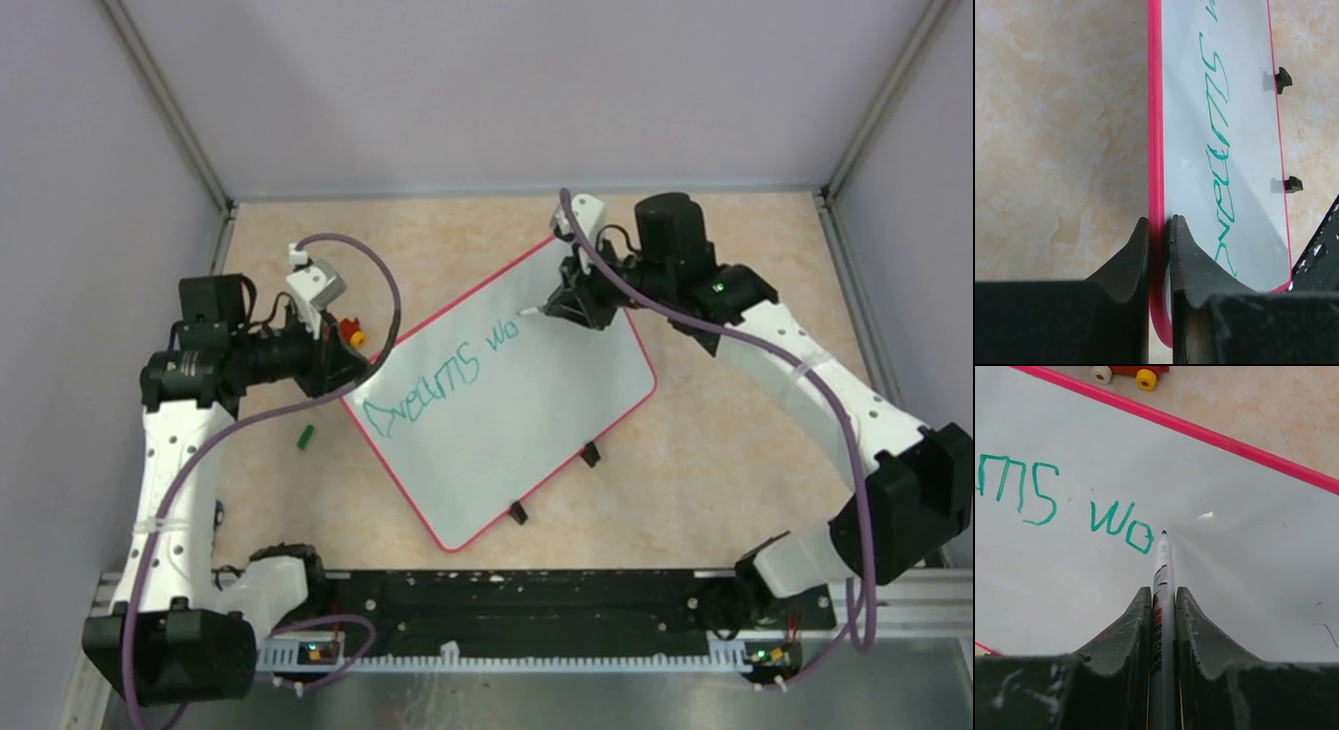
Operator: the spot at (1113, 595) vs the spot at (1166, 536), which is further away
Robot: The spot at (1113, 595)
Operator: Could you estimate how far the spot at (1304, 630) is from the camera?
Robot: 19.5 centimeters
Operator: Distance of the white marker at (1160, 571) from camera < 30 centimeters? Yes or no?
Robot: Yes
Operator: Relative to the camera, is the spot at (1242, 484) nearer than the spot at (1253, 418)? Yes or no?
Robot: Yes
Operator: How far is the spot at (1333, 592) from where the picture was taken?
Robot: 17.8 centimeters
